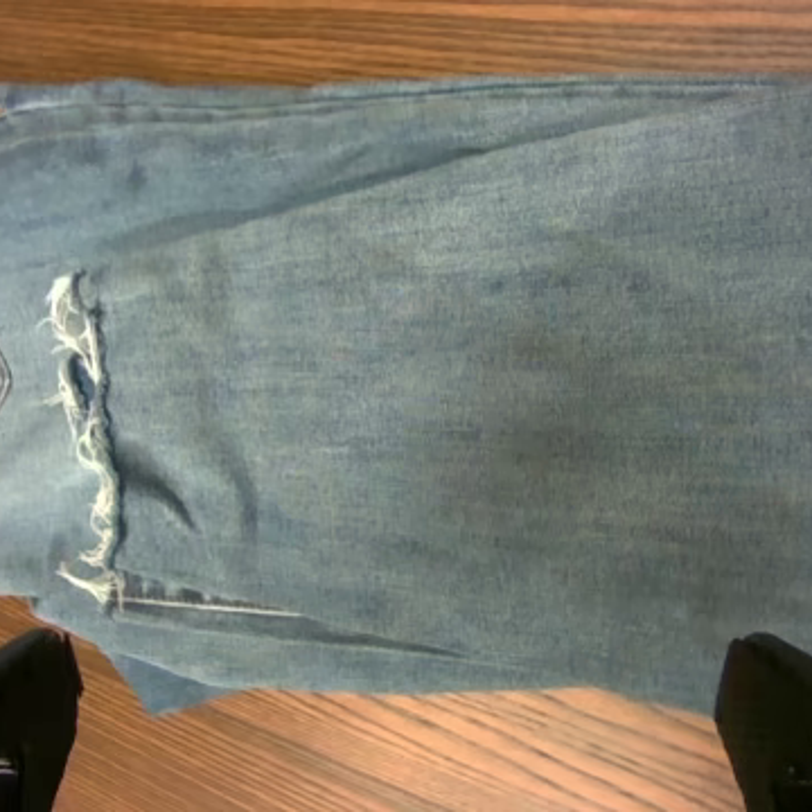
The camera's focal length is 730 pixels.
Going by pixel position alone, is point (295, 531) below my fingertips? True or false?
False
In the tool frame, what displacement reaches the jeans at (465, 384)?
Right 2.3 centimeters, down 3.0 centimeters and forward 16.5 centimeters
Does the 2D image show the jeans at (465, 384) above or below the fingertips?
Above
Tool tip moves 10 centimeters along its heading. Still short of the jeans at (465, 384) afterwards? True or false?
True
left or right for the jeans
Right
